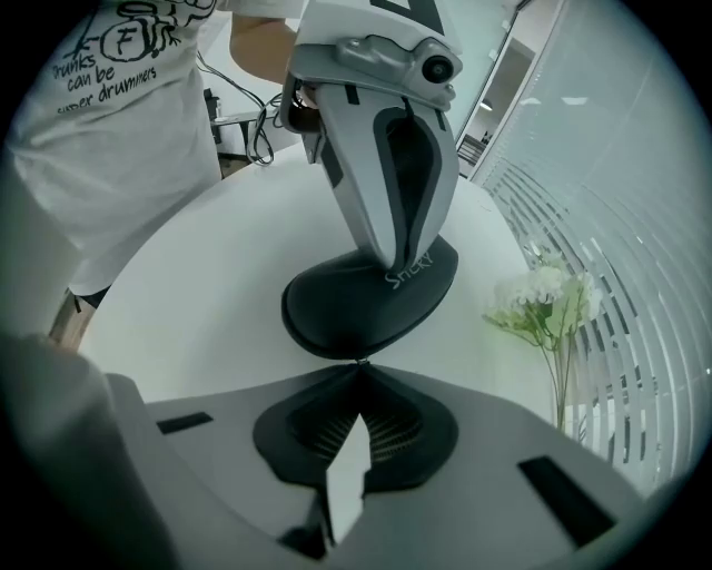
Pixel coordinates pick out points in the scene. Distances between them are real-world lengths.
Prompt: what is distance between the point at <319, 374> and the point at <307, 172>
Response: about 31.7 centimeters

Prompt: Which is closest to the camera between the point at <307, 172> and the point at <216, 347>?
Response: the point at <216, 347>

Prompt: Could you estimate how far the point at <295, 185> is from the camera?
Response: about 23.3 centimeters

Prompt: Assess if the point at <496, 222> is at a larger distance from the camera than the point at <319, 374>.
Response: yep

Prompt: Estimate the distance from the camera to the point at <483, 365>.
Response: about 12.9 centimeters

